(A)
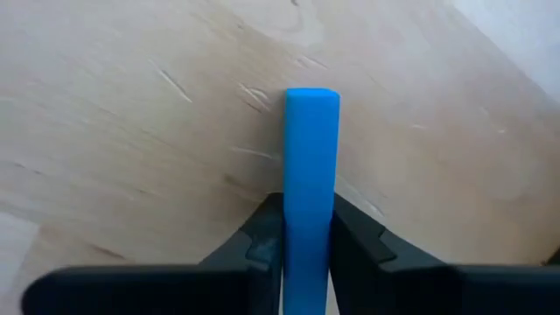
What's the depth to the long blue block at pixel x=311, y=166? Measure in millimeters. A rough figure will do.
77 mm.
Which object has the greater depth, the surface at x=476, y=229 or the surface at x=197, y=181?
The surface at x=476, y=229.
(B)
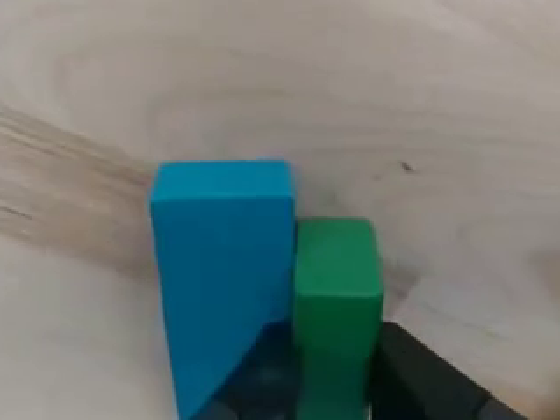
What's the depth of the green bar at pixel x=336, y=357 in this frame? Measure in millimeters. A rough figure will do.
84 mm.
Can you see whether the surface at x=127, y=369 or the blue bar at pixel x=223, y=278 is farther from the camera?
The surface at x=127, y=369.
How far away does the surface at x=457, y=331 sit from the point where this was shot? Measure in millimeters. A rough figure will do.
108 mm.
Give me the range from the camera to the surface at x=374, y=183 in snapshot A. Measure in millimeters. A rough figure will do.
104 mm.
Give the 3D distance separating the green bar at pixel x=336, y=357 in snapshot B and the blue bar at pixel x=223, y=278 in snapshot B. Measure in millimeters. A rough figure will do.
21 mm.
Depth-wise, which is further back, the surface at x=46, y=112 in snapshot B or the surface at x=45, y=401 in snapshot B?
The surface at x=45, y=401 in snapshot B.
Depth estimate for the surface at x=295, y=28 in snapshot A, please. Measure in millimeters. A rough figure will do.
85 mm.
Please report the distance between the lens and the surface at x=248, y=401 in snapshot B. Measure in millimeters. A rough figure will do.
69 mm.
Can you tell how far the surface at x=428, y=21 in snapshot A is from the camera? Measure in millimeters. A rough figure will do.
90 mm.
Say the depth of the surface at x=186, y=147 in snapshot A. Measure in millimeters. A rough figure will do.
91 mm.
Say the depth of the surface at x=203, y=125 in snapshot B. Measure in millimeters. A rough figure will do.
86 mm.
